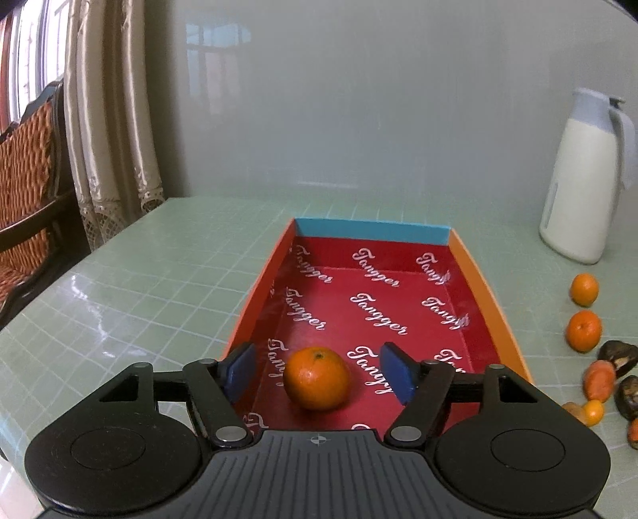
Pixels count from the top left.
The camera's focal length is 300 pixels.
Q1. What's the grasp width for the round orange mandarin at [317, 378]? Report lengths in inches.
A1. 1.6 in

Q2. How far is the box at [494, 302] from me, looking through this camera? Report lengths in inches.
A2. 7.1 in

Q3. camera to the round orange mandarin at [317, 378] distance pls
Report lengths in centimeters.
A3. 16.4 cm

